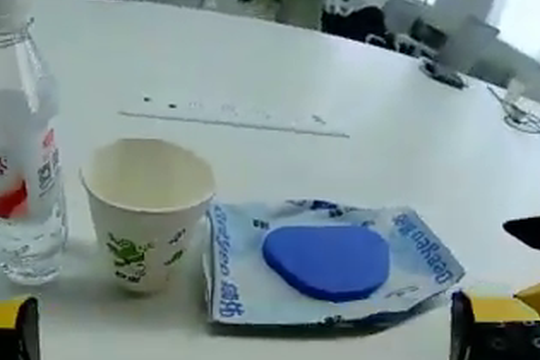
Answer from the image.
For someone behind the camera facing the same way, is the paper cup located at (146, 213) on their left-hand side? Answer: yes
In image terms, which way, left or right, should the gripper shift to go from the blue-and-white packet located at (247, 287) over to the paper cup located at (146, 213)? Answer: left
